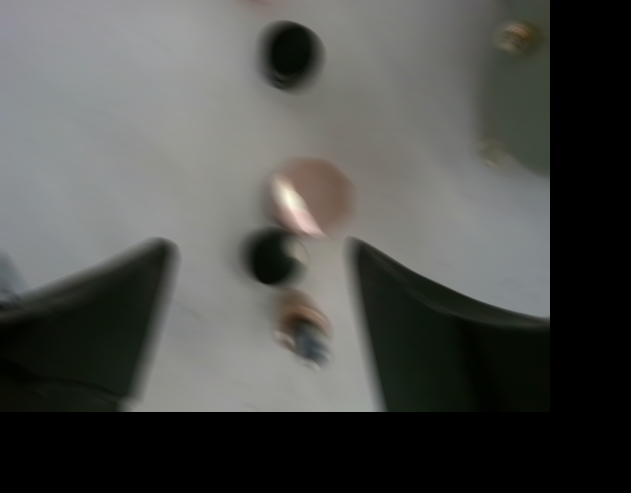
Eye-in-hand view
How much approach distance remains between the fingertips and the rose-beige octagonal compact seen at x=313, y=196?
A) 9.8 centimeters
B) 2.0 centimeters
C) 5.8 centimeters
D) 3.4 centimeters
A
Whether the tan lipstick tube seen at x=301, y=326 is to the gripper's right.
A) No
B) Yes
B
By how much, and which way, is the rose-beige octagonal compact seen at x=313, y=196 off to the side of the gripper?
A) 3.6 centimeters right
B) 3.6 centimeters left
A
